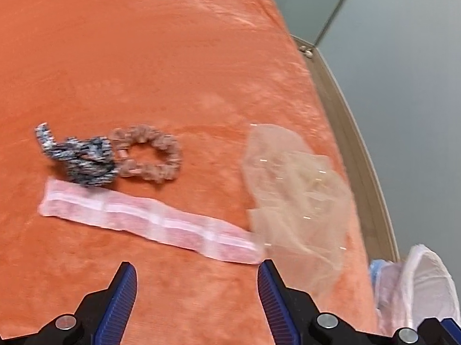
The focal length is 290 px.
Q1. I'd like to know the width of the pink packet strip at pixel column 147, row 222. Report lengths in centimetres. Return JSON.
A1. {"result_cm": 3.9}

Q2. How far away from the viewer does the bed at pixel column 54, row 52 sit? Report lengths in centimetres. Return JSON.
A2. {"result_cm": 33.6}

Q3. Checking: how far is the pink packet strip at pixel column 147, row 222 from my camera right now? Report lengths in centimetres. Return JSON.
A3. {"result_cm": 25.8}

